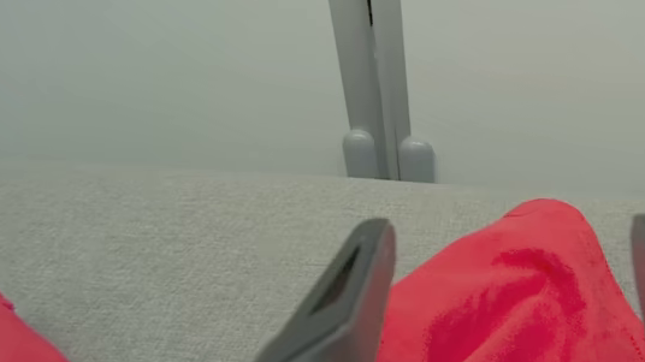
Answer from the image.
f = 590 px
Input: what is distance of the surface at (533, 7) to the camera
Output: 560 mm.
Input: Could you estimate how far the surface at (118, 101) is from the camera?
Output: 808 mm.
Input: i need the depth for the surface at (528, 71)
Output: 598 mm.
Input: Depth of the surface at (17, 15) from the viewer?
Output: 785 mm.
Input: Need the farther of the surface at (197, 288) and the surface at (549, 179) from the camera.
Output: The surface at (549, 179).
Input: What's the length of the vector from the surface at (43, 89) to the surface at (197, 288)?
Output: 608 mm.
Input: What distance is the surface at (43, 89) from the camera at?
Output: 836 mm.
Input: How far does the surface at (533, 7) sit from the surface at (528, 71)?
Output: 69 mm.
